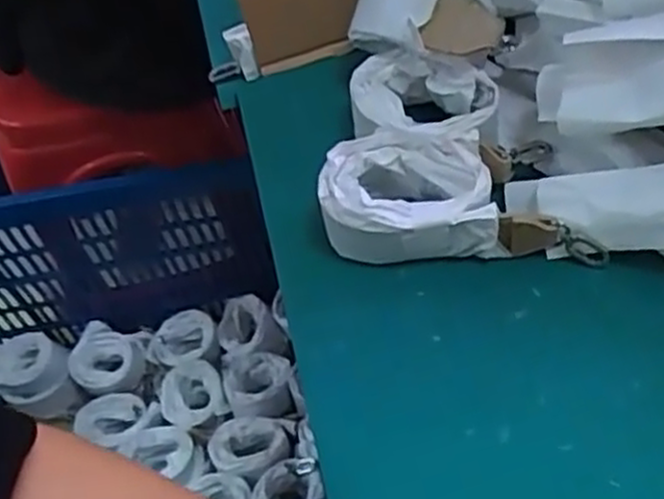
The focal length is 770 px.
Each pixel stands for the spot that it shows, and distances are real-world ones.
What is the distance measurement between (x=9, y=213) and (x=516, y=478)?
2.883 feet

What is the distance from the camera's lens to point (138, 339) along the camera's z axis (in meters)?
1.28

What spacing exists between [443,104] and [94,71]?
62.5 cm

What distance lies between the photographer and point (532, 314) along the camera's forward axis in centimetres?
45.9

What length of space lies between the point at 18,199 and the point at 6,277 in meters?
0.17

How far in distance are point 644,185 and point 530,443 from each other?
16.5cm

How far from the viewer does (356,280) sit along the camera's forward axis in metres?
0.50

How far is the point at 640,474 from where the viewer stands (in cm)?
39.6

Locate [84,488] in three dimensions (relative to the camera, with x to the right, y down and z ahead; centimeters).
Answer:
(-10.4, 10.1, 34.9)

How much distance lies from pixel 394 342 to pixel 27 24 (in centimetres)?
73.2

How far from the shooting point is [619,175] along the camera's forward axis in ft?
1.49

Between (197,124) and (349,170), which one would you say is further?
(197,124)

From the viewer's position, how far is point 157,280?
4.146 ft

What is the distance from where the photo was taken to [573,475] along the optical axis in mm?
407

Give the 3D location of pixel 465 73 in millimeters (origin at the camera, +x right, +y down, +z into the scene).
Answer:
(92, -121, 520)

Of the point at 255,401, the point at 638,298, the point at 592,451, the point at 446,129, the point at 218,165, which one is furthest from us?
the point at 255,401

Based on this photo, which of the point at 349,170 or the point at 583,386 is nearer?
the point at 583,386

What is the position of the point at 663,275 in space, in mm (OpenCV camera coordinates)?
(203, 16, 456)

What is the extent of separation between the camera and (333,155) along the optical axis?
48.6cm

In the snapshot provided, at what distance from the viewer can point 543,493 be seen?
0.41 m

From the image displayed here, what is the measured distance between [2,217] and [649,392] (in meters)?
0.93

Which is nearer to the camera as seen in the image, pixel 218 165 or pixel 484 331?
pixel 484 331

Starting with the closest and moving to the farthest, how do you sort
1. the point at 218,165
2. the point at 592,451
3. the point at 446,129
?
the point at 592,451 < the point at 446,129 < the point at 218,165
